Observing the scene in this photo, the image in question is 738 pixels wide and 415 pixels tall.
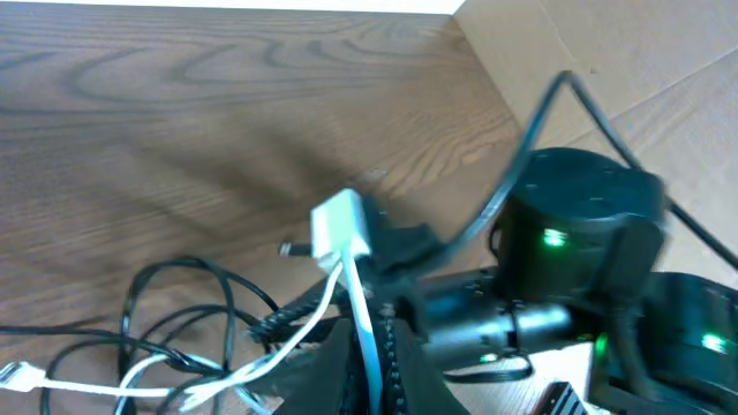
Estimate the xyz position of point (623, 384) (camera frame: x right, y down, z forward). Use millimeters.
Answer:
(125, 87, 184)

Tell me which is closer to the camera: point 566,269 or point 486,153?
point 566,269

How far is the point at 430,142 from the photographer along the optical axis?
0.668 m

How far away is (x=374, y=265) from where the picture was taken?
6.34 inches

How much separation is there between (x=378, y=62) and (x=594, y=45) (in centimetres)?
42.9

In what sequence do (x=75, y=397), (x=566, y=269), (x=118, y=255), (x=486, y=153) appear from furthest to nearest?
(x=486, y=153) → (x=118, y=255) → (x=75, y=397) → (x=566, y=269)

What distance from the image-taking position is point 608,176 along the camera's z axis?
0.174m

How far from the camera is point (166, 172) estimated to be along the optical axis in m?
0.399

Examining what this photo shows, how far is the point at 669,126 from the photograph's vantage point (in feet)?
2.233

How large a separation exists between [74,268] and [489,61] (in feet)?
2.874

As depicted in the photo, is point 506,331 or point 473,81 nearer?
point 506,331

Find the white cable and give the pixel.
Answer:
(361,315)

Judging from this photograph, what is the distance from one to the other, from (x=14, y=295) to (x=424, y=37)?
774 mm

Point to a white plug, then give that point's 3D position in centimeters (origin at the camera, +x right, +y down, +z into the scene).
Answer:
(338, 225), at (-1.5, 0.8, 17.3)

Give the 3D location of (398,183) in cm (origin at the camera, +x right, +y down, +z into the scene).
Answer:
(4.1, -3.8, 58.4)

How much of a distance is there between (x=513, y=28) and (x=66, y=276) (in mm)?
894

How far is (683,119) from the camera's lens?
2.180 feet

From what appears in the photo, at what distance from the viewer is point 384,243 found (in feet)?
0.551

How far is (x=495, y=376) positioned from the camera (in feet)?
0.723
